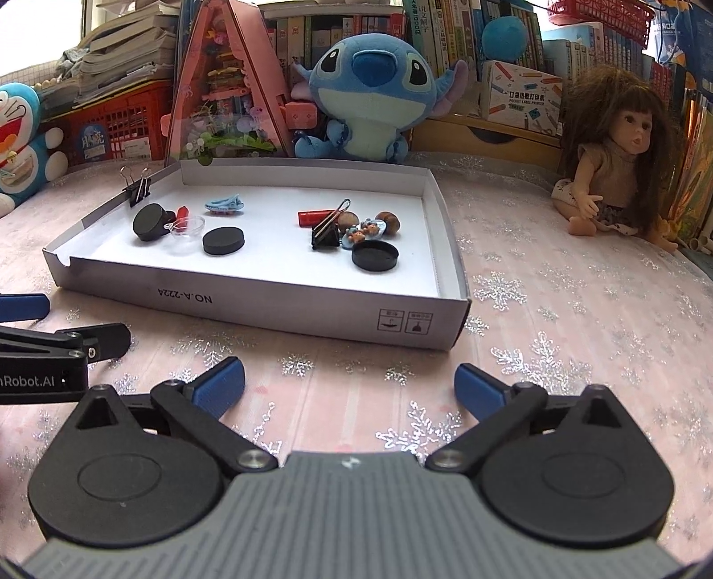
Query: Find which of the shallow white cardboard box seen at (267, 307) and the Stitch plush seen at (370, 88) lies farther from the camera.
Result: The Stitch plush.
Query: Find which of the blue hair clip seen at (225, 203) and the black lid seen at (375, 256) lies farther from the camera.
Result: The blue hair clip.
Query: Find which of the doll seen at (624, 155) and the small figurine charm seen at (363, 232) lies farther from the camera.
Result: The doll.
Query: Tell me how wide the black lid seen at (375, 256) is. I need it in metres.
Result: 0.033 m.
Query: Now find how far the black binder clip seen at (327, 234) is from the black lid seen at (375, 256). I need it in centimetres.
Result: 3.9 cm.
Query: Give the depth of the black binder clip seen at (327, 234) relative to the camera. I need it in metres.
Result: 0.240 m.
